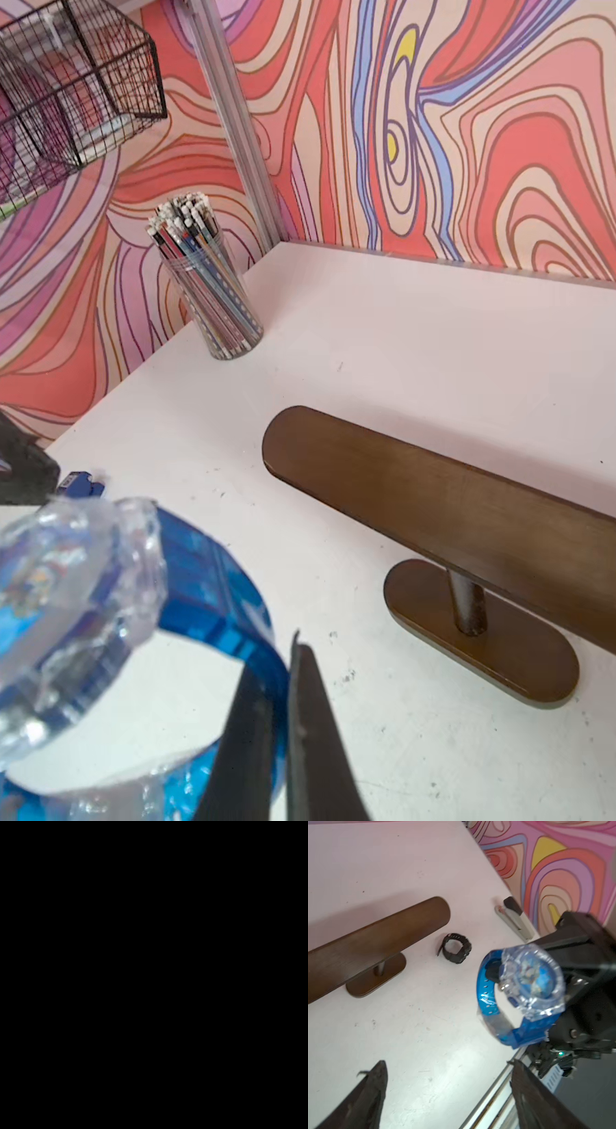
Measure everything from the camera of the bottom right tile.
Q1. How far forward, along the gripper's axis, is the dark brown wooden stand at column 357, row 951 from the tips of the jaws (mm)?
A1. 135mm

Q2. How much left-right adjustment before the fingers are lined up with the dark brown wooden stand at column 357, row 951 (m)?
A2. left by 0.11m

